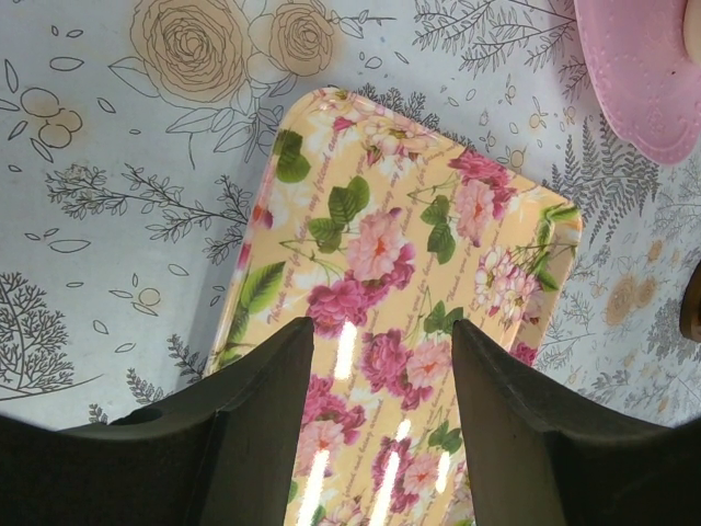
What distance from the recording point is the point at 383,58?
0.668 feet

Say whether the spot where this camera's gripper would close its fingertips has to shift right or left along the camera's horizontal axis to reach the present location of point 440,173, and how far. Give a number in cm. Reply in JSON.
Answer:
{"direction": "right", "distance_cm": 3.5}

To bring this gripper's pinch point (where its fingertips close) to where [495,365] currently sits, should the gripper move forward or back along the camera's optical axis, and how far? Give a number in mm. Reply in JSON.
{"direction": "back", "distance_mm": 50}

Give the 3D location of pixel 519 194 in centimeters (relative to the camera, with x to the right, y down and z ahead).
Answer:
(9.7, -3.9, 26.2)

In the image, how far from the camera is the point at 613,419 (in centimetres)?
6.8

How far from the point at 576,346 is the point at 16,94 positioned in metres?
0.368

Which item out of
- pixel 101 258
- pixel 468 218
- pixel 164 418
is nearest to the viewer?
pixel 164 418

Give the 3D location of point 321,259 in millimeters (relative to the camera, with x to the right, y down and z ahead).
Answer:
(-12, -2, 212)

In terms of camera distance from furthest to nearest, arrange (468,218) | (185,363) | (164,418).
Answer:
(468,218), (185,363), (164,418)

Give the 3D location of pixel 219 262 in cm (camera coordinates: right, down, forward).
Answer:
(-5.2, 0.0, 19.3)

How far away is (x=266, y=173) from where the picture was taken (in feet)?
0.572

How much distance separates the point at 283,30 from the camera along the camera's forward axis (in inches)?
7.07

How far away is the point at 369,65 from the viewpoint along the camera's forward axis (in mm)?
201

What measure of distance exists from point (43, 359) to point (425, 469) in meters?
0.220

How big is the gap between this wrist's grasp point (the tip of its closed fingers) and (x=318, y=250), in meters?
0.071

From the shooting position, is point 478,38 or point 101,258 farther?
point 478,38

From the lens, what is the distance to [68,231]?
16.4 centimetres

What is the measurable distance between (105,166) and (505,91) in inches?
7.55

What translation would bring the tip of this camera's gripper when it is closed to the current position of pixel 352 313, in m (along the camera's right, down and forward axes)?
(-0.009, 0.004, 0.080)

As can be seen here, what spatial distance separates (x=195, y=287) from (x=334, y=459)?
0.122 metres

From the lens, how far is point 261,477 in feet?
0.297

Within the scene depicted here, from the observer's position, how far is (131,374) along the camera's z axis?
18.8cm

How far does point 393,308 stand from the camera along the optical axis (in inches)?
9.46

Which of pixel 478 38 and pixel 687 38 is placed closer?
pixel 478 38

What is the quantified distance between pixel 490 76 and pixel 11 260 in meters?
0.217

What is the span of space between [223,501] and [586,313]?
0.347 metres

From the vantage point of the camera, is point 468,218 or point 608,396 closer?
point 468,218
